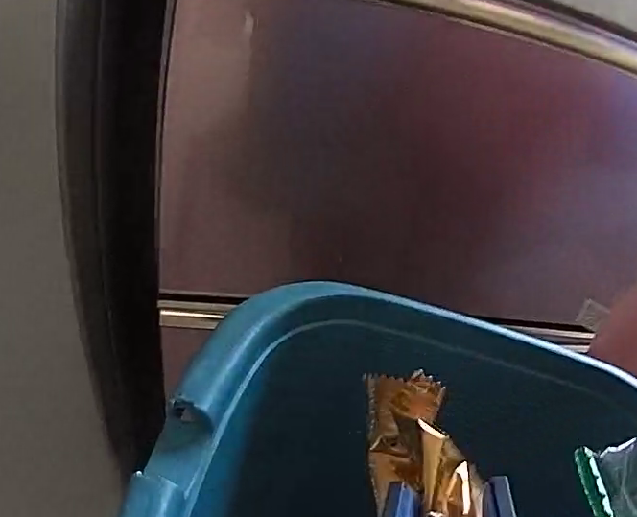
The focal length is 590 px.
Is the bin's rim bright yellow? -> No, the rim is blue.
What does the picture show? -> A blue plastic bin with a crumpled gold wrapper between two blue gripper tips and a green-edged clear wrapper at the right, in front of a dark, shiny panel with metallic trim.
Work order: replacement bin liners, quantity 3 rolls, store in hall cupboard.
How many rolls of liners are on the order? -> 3 rolls
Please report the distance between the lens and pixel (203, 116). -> about 448 millimetres
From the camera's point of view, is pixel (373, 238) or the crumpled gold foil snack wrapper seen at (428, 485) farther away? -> pixel (373, 238)
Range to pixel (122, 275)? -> about 565 millimetres
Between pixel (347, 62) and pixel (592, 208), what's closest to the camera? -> pixel (347, 62)
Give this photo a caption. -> A gripper holds a shiny gold wrapper at a blue plastic bin.
